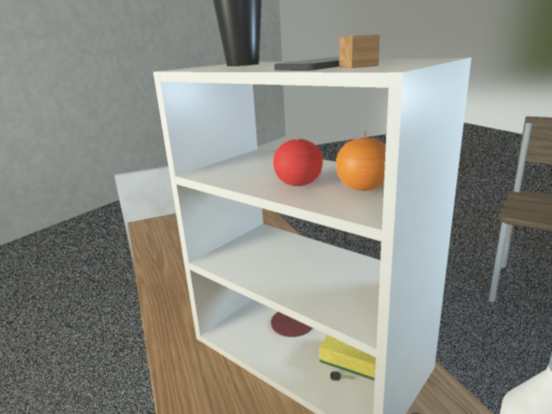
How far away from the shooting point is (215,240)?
32.77 inches

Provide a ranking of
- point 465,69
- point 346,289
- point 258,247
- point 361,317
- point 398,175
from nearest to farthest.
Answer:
1. point 398,175
2. point 465,69
3. point 361,317
4. point 346,289
5. point 258,247

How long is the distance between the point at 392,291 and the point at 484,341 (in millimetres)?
1567

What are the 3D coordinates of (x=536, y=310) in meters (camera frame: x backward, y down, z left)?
(-1.956, 0.496, -1.252)

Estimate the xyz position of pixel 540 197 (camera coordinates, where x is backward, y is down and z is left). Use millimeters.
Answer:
(-2061, -50, -1341)

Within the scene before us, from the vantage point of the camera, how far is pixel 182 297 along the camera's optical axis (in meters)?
1.016

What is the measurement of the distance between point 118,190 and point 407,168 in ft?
3.924

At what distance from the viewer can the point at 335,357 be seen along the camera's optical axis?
74.5cm

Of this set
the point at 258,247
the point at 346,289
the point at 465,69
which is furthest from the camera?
the point at 258,247

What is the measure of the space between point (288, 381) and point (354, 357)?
12.7 centimetres

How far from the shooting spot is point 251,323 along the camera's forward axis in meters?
0.888

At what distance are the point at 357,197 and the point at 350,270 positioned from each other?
20.1cm

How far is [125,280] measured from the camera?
95.02 inches

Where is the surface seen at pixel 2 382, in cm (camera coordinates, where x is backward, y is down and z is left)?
(-171.5, 74.1, 115.5)

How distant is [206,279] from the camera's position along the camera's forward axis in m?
0.837

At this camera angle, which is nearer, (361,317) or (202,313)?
(361,317)

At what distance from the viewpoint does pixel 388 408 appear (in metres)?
0.593

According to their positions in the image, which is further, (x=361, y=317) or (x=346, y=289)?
(x=346, y=289)

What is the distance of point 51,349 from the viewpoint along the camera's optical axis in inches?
74.30

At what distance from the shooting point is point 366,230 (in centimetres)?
49.4

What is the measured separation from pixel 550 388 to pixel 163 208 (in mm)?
1337

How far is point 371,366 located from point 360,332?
0.174 m
